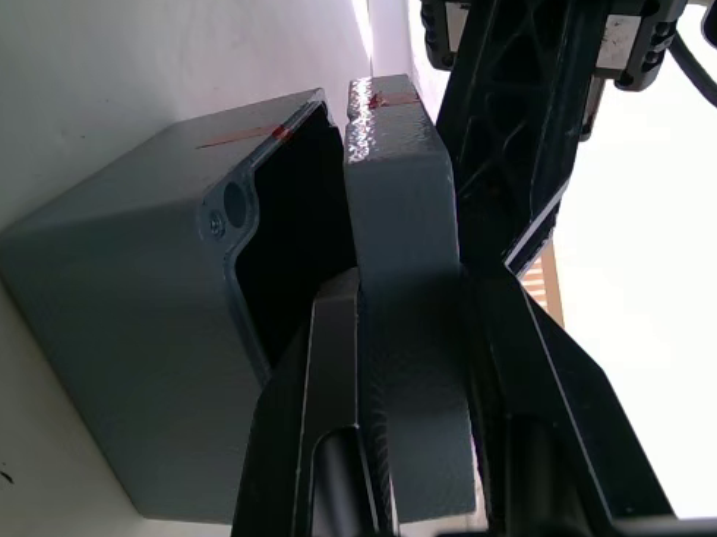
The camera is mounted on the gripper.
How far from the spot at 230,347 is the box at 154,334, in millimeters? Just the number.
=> 15
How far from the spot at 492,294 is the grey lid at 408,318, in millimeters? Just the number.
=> 14
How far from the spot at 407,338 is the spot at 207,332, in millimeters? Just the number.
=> 36
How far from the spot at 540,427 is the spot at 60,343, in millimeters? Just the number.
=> 89
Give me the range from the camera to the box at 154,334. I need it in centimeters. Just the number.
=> 10.4
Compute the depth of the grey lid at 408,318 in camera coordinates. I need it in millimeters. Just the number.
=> 90
